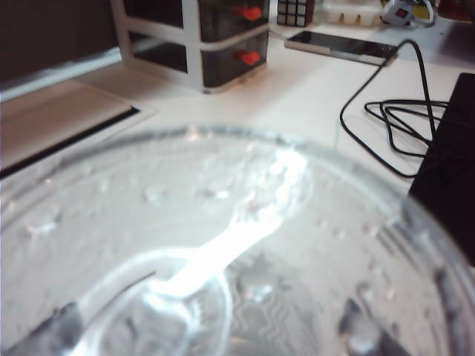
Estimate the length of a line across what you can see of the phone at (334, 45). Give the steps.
Actual size ≈ 15.8 cm
Endpoints: (290, 37), (392, 56)
Apparent size = sqrt((392 - 290)^2 + (56 - 37)^2) = 104 px
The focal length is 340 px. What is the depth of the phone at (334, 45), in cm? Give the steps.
Depth = focal length * actual size / apparent size = 340 * 15.8 / 104 = 51.7 cm
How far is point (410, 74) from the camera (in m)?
0.46
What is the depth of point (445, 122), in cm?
34.5
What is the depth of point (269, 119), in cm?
35.1
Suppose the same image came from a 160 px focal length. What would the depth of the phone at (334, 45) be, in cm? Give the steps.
Depth = focal length * actual size / apparent size = 160 * 15.8 / 104 = 24.3 cm
